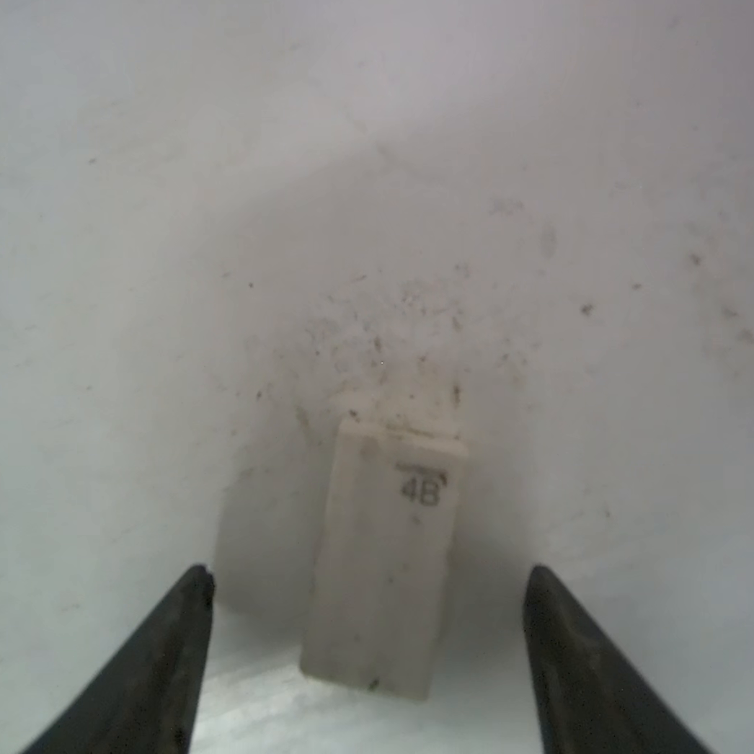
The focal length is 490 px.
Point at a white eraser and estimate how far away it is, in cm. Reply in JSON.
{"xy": [370, 641], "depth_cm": 9.1}
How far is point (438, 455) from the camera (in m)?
0.090
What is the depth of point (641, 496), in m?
0.096
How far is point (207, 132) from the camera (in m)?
0.099
